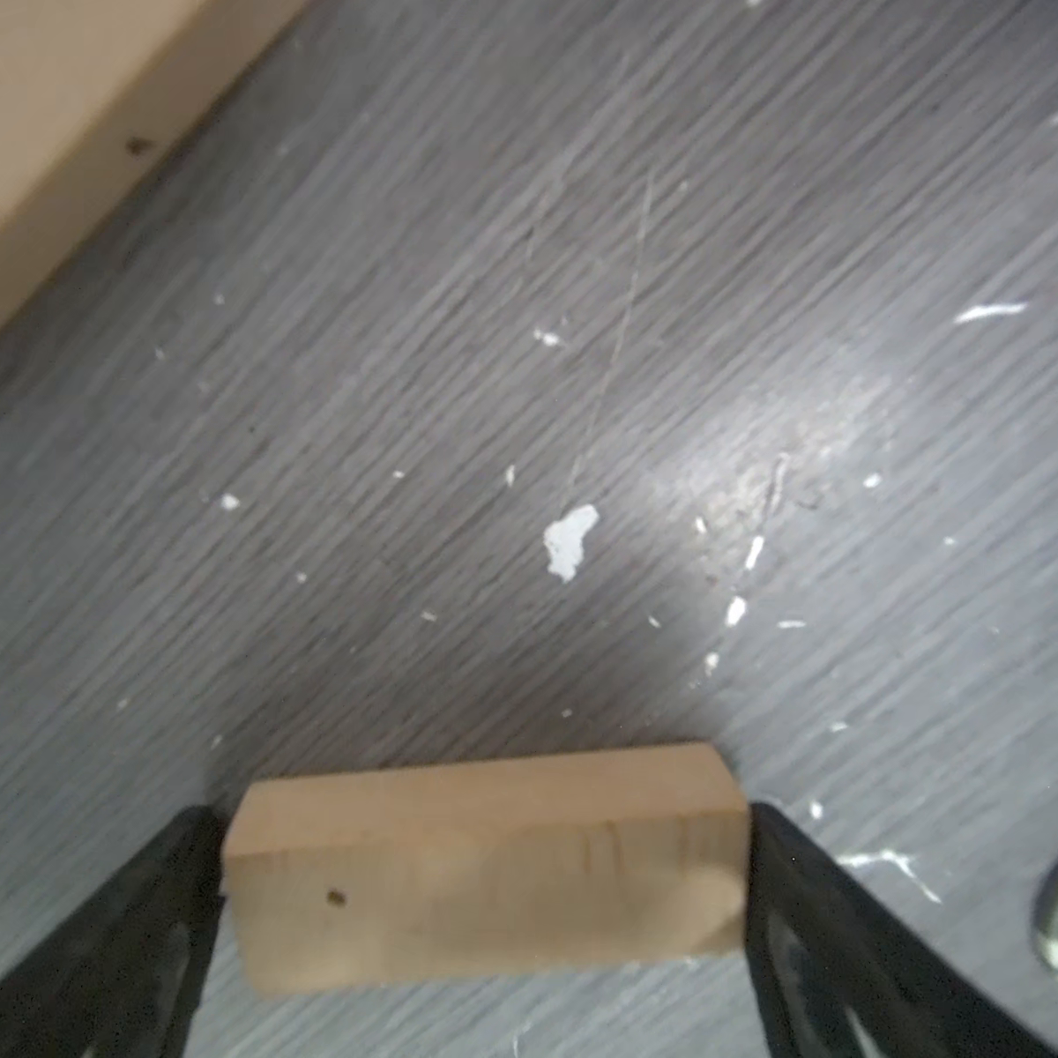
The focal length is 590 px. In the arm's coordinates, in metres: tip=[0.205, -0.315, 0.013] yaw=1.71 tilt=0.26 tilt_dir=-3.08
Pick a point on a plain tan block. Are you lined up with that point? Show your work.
Plain tan block: at (530, 865)
Spot straight below the gripper: (463, 848)
Offset right in the picture ≈ 0.009 m
Offset up in the picture ≈ 0.007 m (as if seen from straight overhead; perspective puts the point's pixel below the landing spot)
Picture right, in the arm's axes = (cos(yaw), sin(yaw)) = (cos(1.71), sin(1.71)) = (-0.139, 0.990)
Picture up, in the arm's axes = (-sin(yaw), cos(yaw)) = (-0.990, -0.139)
Move = offset right * picture right + offset up * picture up = 0.009 * (-0.139, 0.990) + 0.007 * (-0.990, -0.139) = (-0.008, 0.008) m
Goal = tip + move = (0.205, -0.315) + (-0.008, 0.008) = (0.197, -0.307) m
Length of the move = sqrt((-0.008)^2 + 0.008^2) = 0.011 m
Lined up (within 0.02 m)? 0.011 < 0.02, so yes
